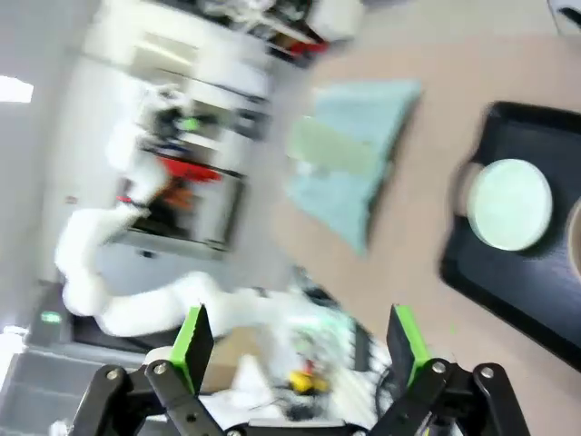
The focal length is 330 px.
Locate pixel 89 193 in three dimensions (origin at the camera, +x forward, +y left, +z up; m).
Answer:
(3.951, 2.855, 0.458)

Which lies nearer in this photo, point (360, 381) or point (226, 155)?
point (360, 381)

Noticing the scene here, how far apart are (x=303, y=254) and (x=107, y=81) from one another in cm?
424.6

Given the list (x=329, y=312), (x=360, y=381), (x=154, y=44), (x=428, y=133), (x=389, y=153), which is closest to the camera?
(x=428, y=133)

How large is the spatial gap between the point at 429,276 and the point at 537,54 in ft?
1.341

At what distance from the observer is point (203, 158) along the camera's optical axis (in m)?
4.212

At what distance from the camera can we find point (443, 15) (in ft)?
5.178

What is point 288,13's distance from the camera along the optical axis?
8.437ft

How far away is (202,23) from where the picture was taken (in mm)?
3674

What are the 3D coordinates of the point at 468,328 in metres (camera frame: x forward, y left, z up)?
(0.417, -0.254, -0.149)

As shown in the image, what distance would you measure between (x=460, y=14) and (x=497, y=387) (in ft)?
6.881

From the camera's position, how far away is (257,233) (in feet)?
11.211

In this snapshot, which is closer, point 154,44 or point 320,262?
point 320,262

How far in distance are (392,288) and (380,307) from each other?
0.046 metres

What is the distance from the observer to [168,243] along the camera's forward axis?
12.895ft

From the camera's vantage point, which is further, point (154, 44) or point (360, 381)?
point (154, 44)

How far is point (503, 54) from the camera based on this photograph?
41.5 cm

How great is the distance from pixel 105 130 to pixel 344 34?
330.4 centimetres

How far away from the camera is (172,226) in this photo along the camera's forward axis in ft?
13.315

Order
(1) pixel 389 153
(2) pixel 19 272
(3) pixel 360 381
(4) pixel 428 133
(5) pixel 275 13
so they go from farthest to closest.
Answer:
(2) pixel 19 272, (5) pixel 275 13, (3) pixel 360 381, (1) pixel 389 153, (4) pixel 428 133

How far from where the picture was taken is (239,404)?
1191 millimetres

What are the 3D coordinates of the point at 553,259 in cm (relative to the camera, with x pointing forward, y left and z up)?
(32.1, -32.5, -4.2)

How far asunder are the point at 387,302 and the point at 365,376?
306 mm
